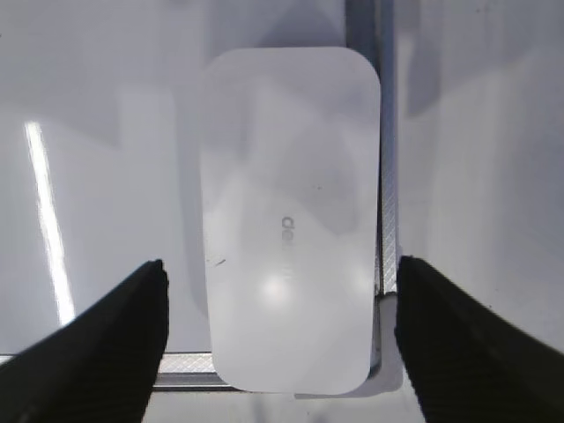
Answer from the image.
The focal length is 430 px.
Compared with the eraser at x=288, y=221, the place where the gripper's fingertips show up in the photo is lower.
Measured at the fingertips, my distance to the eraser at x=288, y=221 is 4.5 cm.
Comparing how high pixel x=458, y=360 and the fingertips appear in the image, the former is lower.
